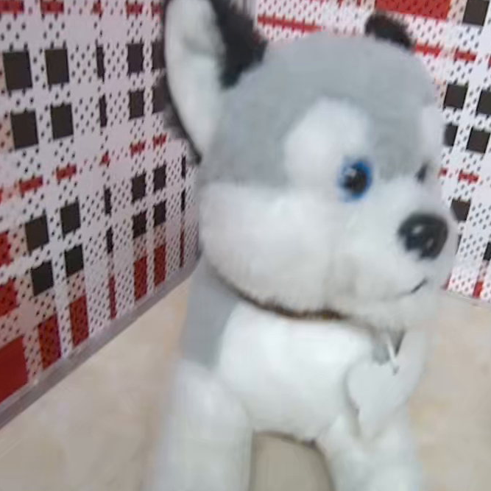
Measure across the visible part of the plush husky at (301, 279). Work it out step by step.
Physical size ≈ 11.2 cm
Opposite edges: (193, 275), (444, 286)
Size in pixels = √((444 - 193)² + (286 - 275)²) = 251 px
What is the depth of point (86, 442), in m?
0.285
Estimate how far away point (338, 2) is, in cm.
47.1
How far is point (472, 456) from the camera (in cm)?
31.2
